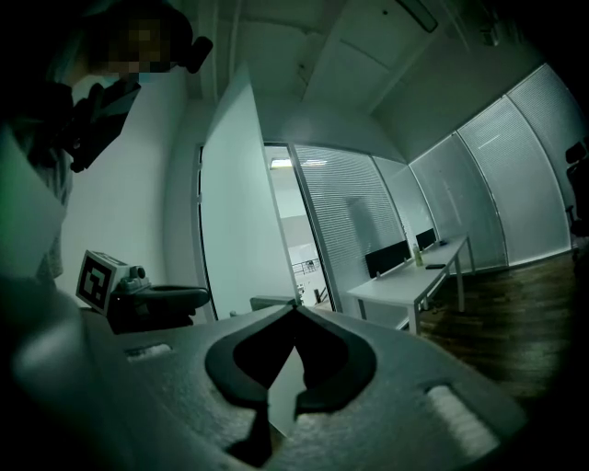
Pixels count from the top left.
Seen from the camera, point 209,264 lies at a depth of 84.2 cm.
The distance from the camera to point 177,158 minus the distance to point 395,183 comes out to -79.3 cm.
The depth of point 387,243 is 137.8 cm.
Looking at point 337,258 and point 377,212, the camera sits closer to point 337,258.
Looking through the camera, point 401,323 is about 118.5 cm away.
